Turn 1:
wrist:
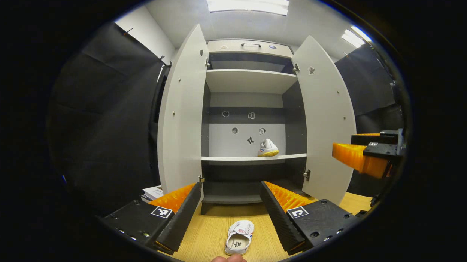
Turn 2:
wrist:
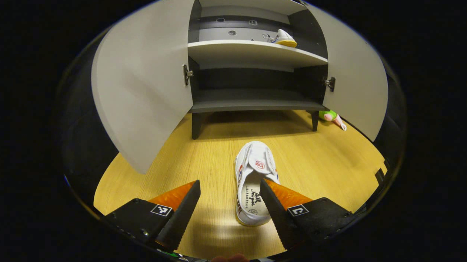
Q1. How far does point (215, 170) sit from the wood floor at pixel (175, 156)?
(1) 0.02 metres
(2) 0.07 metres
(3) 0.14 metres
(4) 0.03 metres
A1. (3)

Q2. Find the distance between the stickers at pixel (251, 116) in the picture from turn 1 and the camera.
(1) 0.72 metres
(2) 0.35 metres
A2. (1)

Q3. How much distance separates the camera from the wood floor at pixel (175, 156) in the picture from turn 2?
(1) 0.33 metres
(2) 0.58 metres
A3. (1)

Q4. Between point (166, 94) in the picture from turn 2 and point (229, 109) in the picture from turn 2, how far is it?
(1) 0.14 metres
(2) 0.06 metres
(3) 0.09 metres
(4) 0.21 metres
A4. (4)

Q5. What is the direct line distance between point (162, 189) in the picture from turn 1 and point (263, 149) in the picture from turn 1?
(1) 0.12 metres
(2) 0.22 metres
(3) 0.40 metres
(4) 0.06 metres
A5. (3)

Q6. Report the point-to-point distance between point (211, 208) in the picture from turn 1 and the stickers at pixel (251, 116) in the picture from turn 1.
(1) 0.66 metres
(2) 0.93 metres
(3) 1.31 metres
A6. (1)

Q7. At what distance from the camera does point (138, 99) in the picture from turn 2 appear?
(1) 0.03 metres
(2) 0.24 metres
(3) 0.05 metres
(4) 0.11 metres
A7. (4)

